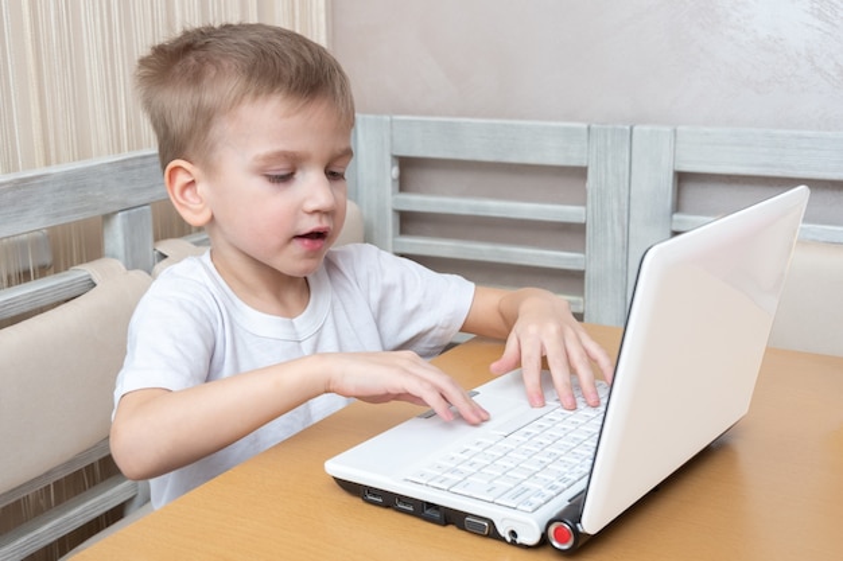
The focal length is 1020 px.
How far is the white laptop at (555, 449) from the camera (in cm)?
71.7
